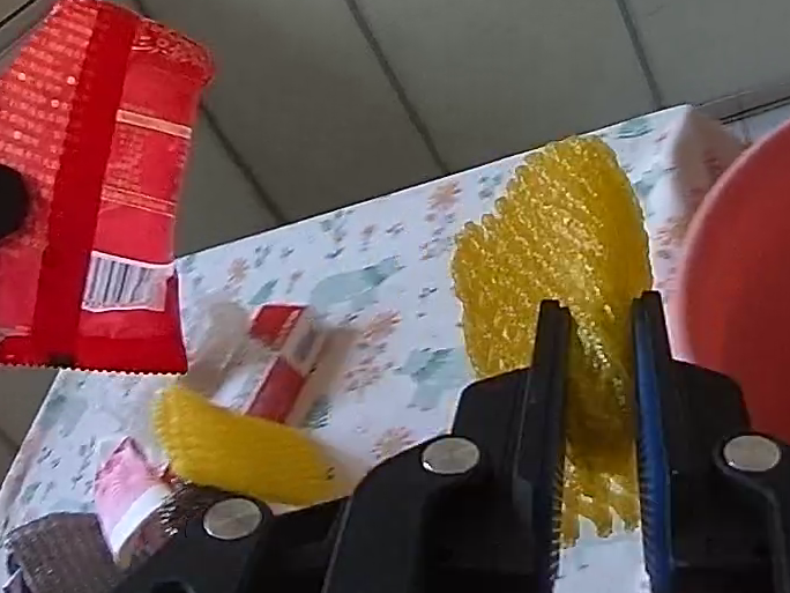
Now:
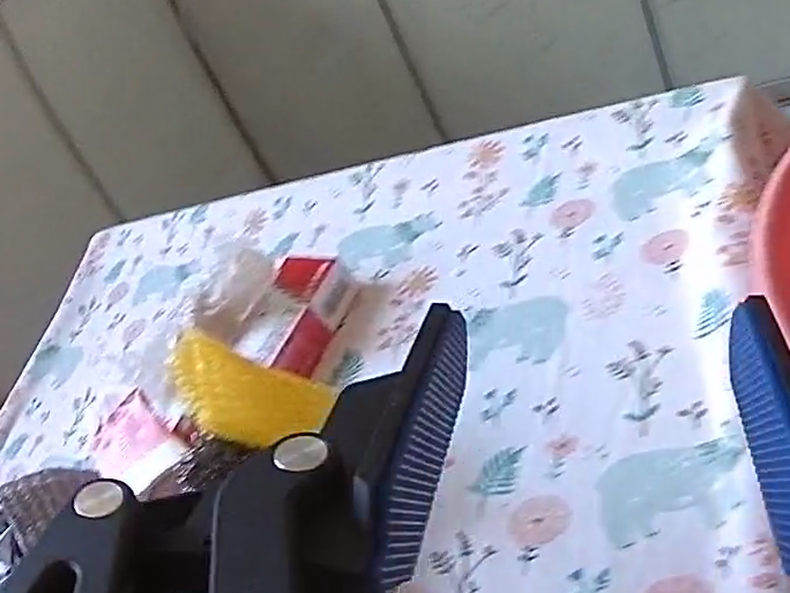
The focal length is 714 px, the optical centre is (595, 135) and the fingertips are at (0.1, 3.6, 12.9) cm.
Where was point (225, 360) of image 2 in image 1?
[200, 410]
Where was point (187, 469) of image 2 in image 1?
[168, 512]
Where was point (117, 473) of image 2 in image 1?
[112, 517]
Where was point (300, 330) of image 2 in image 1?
[273, 377]
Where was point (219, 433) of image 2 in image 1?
[195, 479]
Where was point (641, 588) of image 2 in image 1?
out of view
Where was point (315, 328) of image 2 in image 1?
[288, 375]
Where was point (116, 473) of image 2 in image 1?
[111, 517]
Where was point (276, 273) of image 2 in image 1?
[251, 322]
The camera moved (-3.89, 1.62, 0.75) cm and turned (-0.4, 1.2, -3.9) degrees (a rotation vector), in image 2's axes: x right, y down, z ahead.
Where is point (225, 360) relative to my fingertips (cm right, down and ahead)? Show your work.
In image 1: (200, 410)
Lens distortion: too large to triangulate
Depth by eye ≈ 24.8 cm
Right of the camera ≈ -14.8 cm
Down from the camera ≈ 9.0 cm
From the fingertips = (right, down, depth) - fingertips = (-14.8, 9.0, 24.8) - (0.1, 3.6, 12.9) = (-14.9, 5.4, 11.9) cm
Between the fingers? no
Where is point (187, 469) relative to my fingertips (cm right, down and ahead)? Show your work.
In image 1: (168, 512)
Lens distortion: too large to triangulate
Depth by eye ≈ 22.6 cm
Right of the camera ≈ -16.2 cm
Down from the camera ≈ 13.2 cm
From the fingertips = (right, down, depth) - fingertips = (-16.2, 13.2, 22.6) - (0.1, 3.6, 12.9) = (-16.3, 9.6, 9.7) cm
Between the fingers? no
